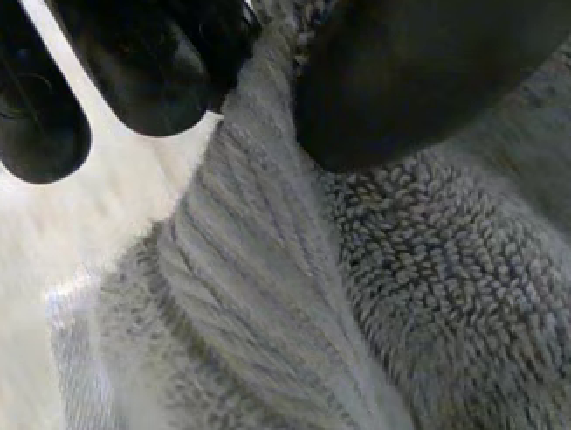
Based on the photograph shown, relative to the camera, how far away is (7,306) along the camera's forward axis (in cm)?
54.8

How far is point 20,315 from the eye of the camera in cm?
54.7

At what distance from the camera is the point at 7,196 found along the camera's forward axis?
578mm

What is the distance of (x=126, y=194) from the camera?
594 millimetres

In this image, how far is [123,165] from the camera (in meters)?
0.60

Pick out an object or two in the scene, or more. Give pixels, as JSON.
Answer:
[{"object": "towel", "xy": [381, 409]}]
